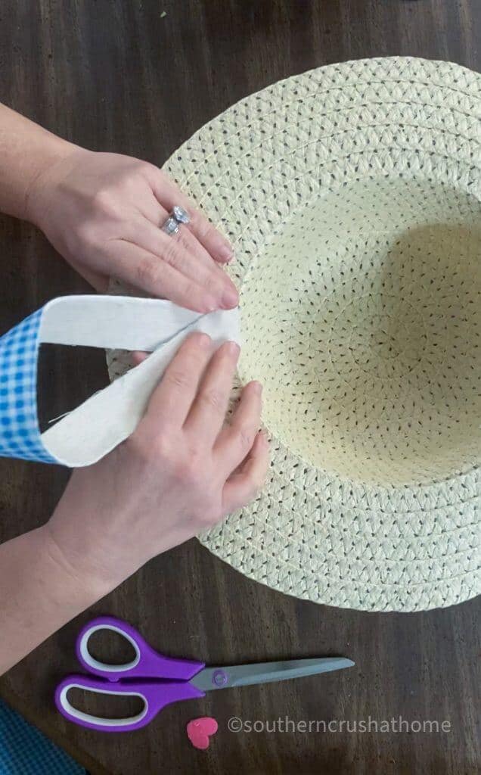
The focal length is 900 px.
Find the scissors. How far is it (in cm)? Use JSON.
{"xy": [164, 676], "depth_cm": 68.8}
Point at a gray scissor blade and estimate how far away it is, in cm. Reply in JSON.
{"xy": [265, 672], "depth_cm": 67.7}
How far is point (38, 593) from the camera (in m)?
0.560
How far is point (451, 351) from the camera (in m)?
0.648
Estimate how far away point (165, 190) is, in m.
0.538
